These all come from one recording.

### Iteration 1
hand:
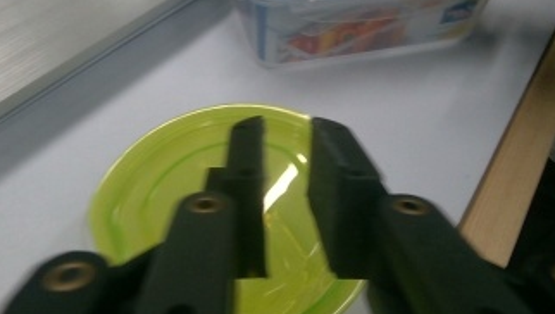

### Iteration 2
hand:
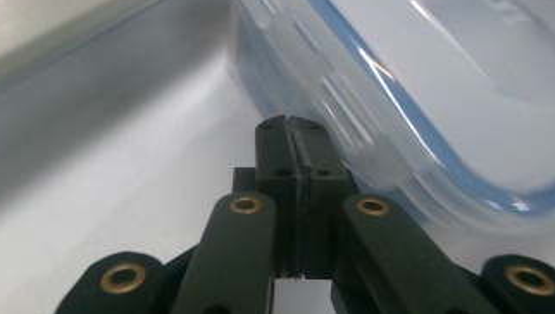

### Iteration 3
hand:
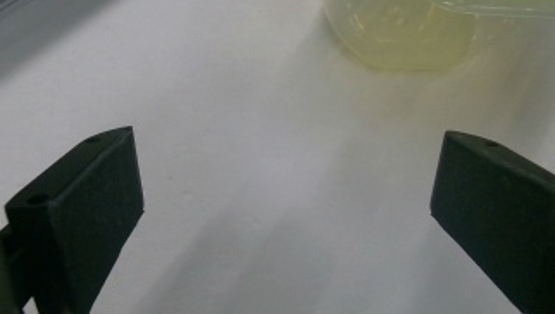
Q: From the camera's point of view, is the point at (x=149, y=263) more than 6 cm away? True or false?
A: true
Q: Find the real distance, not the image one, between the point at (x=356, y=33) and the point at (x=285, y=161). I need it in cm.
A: roughly 7.5 cm
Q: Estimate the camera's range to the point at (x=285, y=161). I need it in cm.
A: roughly 14.6 cm
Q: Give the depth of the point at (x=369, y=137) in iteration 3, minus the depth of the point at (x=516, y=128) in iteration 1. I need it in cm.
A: -10.7 cm
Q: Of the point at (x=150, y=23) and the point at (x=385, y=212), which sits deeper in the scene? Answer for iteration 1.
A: the point at (x=150, y=23)
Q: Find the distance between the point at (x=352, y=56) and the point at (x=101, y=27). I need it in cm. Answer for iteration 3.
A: roughly 12.2 cm
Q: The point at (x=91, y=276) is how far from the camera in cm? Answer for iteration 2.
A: roughly 6.0 cm
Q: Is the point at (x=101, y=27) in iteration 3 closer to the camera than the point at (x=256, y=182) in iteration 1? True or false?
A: false
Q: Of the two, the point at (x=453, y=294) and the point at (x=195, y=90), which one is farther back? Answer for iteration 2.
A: the point at (x=195, y=90)
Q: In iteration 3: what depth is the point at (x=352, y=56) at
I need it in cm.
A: roughly 17.1 cm
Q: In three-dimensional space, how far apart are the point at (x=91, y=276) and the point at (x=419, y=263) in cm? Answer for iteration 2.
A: roughly 5.4 cm
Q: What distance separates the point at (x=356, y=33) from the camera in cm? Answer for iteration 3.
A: roughly 17.7 cm
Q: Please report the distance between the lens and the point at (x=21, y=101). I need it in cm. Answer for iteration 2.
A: roughly 13.4 cm
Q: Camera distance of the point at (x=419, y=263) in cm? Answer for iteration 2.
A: roughly 6.2 cm
